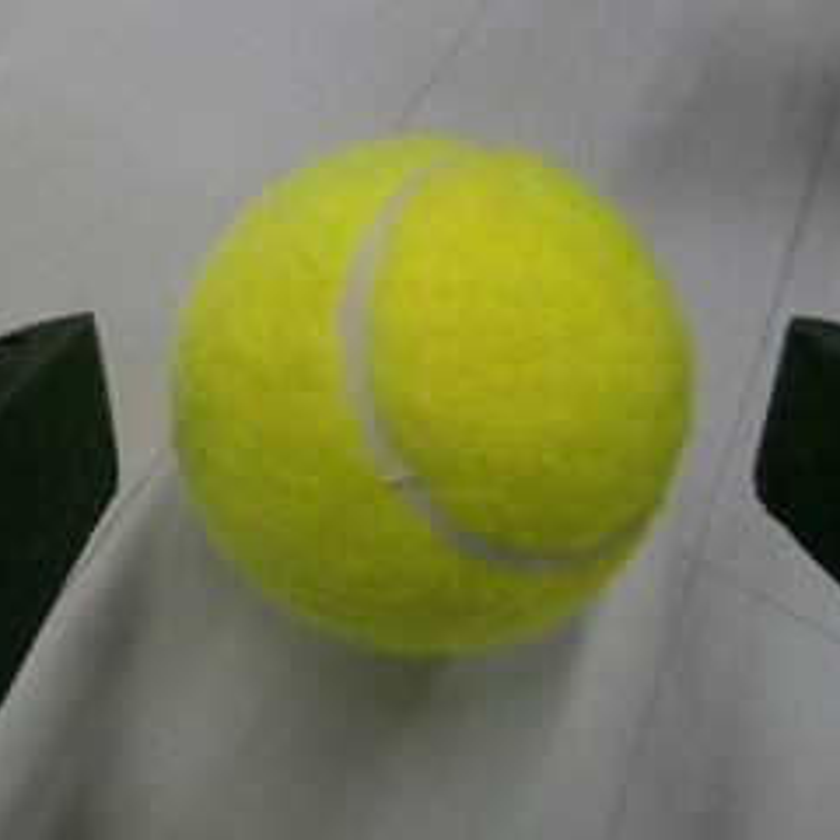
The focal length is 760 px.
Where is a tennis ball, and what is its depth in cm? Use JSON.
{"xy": [432, 362], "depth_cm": 7.3}
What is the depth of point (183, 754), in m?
0.111
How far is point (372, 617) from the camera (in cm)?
8.3
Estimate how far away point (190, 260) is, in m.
0.145
